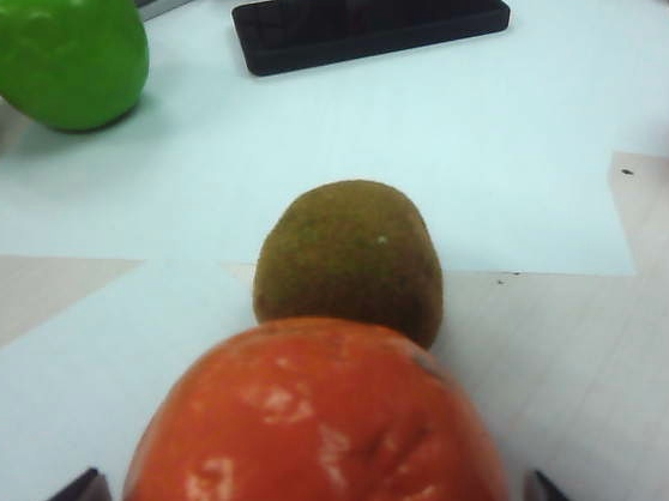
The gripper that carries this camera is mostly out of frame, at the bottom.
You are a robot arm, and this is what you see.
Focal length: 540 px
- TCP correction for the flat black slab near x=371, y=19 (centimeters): right by 1.0, up by 4.6
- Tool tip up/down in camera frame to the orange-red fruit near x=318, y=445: up
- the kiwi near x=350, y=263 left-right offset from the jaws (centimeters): right by 0.5
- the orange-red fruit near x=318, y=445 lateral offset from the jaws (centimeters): right by 0.2
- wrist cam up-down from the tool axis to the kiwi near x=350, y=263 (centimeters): up by 0.8
